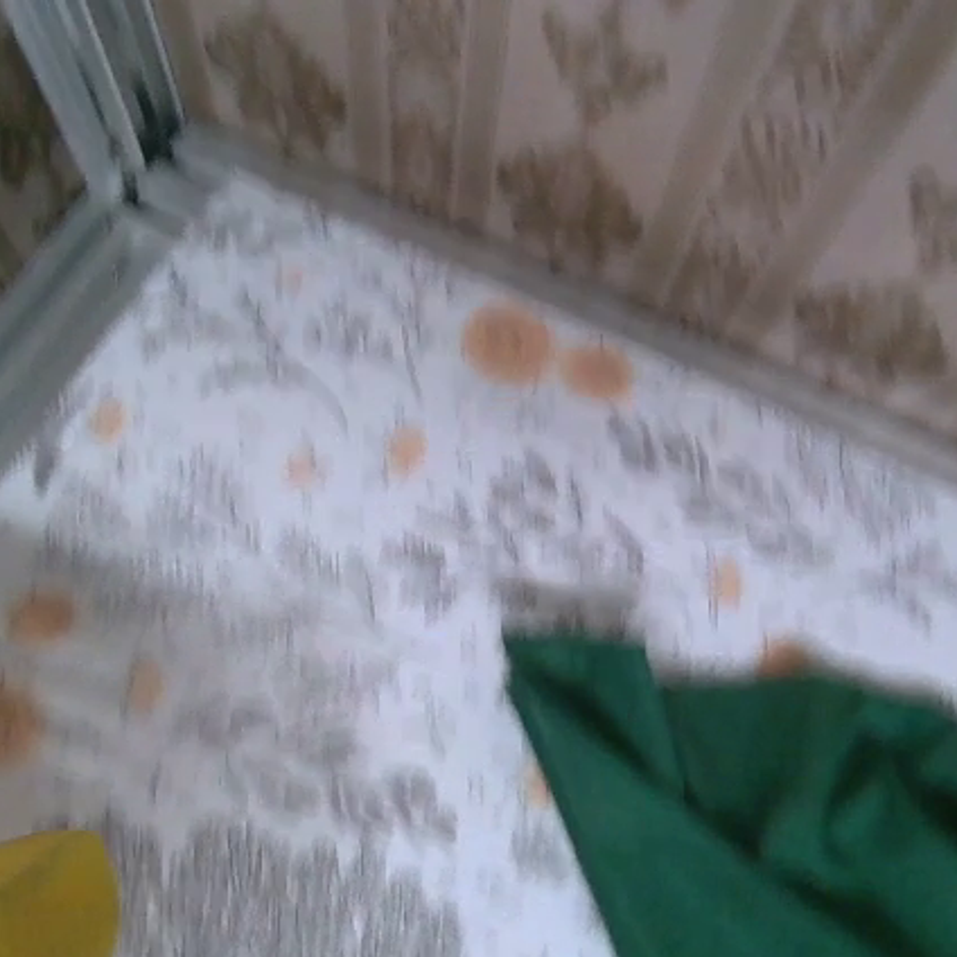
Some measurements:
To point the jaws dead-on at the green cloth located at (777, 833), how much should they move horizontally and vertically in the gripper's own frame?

Right by 84 mm / down by 151 mm

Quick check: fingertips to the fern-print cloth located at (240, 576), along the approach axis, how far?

About 222 mm

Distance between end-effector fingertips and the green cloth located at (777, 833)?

About 235 mm

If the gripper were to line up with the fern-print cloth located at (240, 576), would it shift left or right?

Left

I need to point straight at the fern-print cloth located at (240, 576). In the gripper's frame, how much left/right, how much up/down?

Left by 110 mm / down by 84 mm

